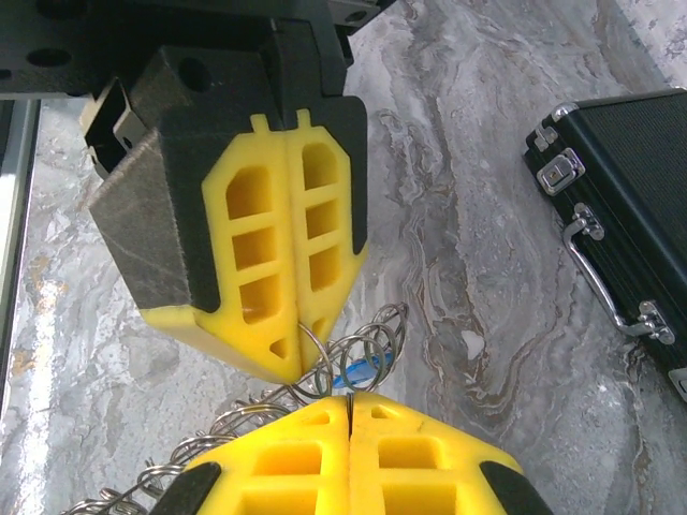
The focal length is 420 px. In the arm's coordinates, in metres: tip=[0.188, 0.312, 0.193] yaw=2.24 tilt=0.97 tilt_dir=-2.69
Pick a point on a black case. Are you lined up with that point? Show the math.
Black case: at (607, 158)
Where the gripper would land if it went straight down: (259, 460)
Error right in the picture ≈ 0.255 m
Error up in the picture ≈ 0.221 m
Picture right, in the arm's axes = (cos(yaw), sin(yaw)) = (cos(2.24), sin(2.24)) = (-0.620, 0.784)
Picture up, in the arm's axes = (-sin(yaw), cos(yaw)) = (-0.784, -0.620)
Move = error right × picture right + error up × picture up = 0.255 × (-0.620, 0.784) + 0.221 × (-0.784, -0.620) = (-0.331, 0.063) m
New position = tip + move = (0.188, 0.312) + (-0.331, 0.063) = (-0.143, 0.375) m
Length of the move = √((-0.331)² + 0.063²) = 0.337 m
Lined up (within 0.02 m)? 0.337 ≥ 0.02, so no
